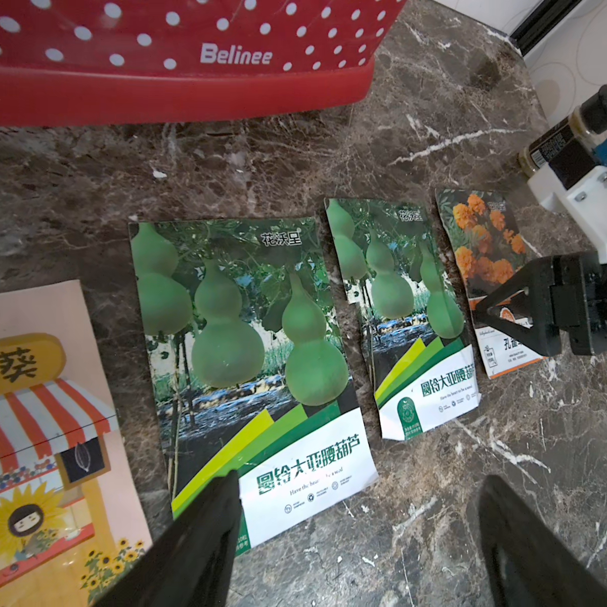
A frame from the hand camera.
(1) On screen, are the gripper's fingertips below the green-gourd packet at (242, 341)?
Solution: yes
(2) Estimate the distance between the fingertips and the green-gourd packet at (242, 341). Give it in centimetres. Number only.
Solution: 13.1
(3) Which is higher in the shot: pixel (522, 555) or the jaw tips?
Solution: the jaw tips
